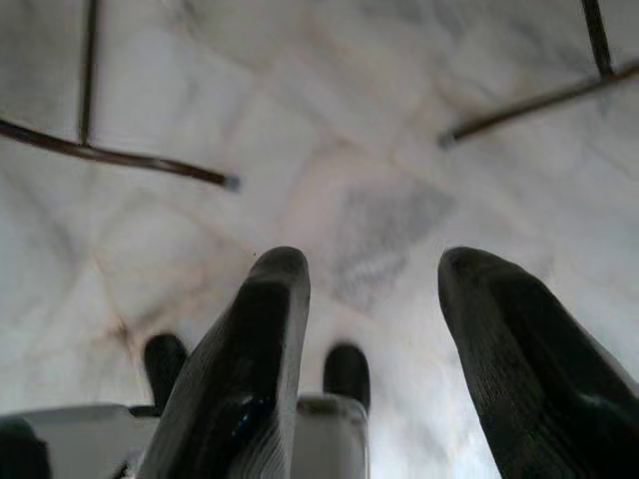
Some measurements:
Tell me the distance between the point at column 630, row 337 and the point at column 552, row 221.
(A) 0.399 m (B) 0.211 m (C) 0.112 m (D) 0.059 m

B

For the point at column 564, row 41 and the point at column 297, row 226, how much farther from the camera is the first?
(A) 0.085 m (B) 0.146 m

B

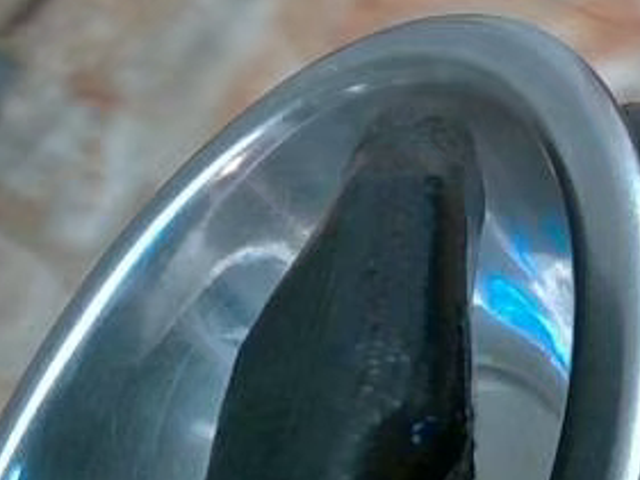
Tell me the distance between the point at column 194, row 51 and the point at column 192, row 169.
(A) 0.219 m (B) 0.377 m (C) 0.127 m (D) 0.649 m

B

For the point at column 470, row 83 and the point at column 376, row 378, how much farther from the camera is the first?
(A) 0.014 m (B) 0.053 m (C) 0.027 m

B

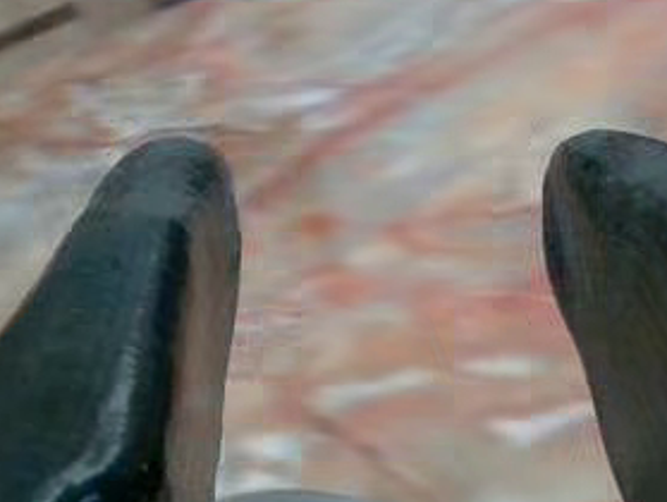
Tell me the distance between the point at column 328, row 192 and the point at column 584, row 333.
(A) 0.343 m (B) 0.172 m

A

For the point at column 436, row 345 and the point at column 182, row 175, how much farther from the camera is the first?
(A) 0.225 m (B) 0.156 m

A

